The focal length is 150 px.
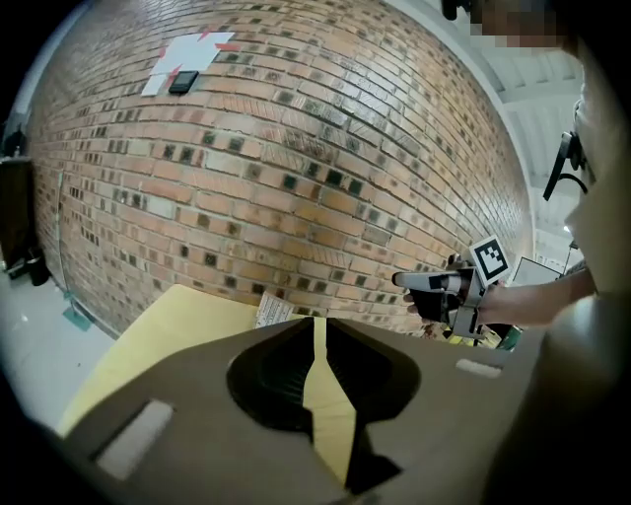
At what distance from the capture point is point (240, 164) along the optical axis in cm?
36.2

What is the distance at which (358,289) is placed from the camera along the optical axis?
570mm

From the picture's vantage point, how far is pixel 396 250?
0.549 meters

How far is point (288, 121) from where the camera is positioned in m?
0.347

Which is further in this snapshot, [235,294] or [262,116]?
[235,294]

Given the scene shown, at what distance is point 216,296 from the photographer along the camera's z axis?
1.533 feet

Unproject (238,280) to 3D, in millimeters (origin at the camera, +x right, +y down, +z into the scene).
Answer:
(-268, 108, 467)

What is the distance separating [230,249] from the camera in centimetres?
43.1

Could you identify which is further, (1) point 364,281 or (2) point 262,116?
(1) point 364,281

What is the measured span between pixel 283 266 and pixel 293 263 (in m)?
0.034

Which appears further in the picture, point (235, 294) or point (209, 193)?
point (235, 294)

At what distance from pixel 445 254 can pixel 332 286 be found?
0.616m

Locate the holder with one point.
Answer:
(274, 311)

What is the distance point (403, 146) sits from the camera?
42.6 centimetres

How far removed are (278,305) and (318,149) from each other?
18.14 inches

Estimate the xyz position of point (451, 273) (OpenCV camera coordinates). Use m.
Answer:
(0.206, 0.038, 0.181)

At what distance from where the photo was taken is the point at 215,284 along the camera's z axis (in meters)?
0.455

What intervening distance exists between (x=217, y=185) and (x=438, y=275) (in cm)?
55.6
